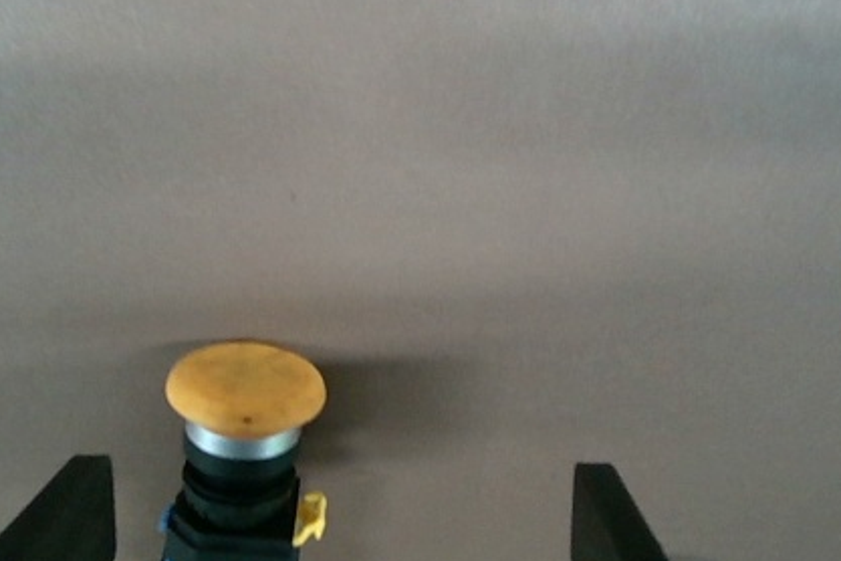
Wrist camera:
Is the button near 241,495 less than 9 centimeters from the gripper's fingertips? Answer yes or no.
Yes.
